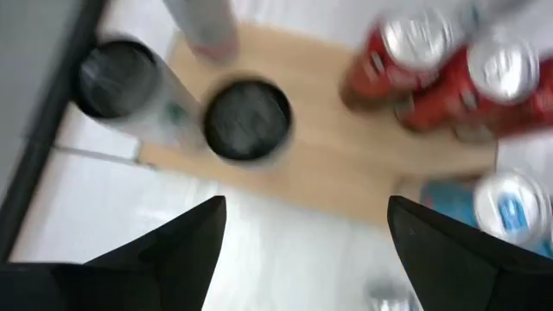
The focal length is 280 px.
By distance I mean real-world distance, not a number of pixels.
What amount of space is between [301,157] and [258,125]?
152 millimetres

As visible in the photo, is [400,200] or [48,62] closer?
[400,200]

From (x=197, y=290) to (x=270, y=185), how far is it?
9.16 inches

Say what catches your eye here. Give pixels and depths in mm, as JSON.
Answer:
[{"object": "black-topped can", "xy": [248, 120], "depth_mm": 172}]

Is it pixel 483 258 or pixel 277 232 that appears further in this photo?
pixel 277 232

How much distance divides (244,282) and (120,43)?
0.29 m

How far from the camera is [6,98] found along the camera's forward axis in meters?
0.35

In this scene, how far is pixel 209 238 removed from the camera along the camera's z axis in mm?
87

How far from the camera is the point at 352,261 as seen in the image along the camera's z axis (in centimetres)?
35.1

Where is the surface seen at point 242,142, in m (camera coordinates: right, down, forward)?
(-0.022, -0.010, 0.170)

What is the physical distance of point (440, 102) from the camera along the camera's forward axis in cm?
24.3

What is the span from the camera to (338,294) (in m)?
0.35

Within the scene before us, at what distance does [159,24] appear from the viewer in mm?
380

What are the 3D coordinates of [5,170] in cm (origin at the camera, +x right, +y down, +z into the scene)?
(-33.7, 1.5, 34.2)

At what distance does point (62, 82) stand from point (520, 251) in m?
0.46

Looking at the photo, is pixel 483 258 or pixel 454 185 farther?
pixel 454 185

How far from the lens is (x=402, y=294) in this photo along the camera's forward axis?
0.35 m

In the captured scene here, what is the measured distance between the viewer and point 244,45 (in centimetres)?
33.0
